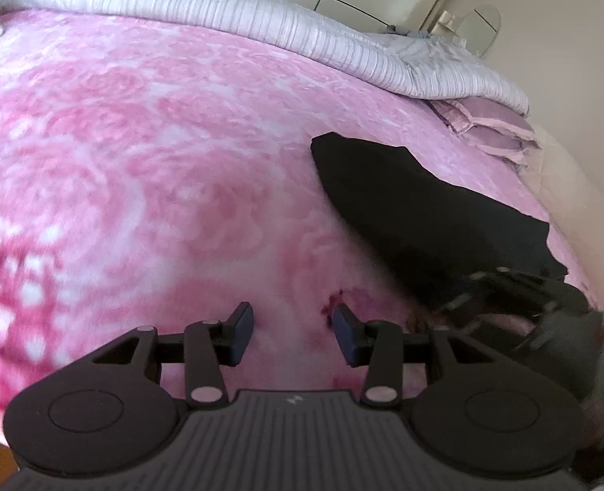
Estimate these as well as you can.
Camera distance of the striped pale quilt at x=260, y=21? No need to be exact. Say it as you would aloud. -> five hundred eighty-two millimetres
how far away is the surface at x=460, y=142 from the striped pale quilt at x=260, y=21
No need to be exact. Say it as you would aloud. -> six hundred eighty-one millimetres
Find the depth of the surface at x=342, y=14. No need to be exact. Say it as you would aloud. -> one thousand six hundred eleven millimetres
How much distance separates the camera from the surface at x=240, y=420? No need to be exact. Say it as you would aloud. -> fifty-four millimetres
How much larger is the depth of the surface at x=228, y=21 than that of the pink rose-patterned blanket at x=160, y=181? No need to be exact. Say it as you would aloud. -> three hundred sixty-two millimetres
